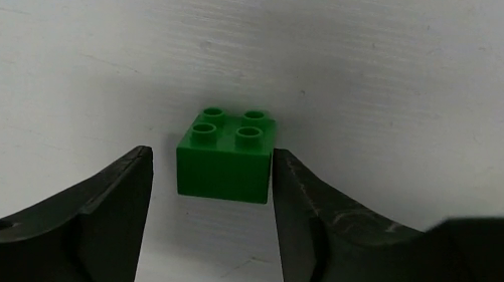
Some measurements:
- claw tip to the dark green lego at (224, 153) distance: 2 cm
